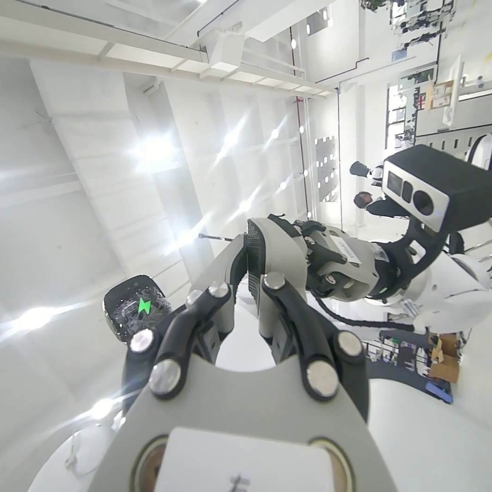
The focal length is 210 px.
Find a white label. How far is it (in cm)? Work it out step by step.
Position in the image: (199, 460)
Edge pixels: (163, 459), (330, 459)
Apparent span = 330 - 163 = 167 px
True span: about 3.7 cm
Depth = focal length * true span / apparent span = 210 * 3.7 / 167 = 4.7 cm
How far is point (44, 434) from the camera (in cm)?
410.5
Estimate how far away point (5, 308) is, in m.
3.83
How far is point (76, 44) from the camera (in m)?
3.53
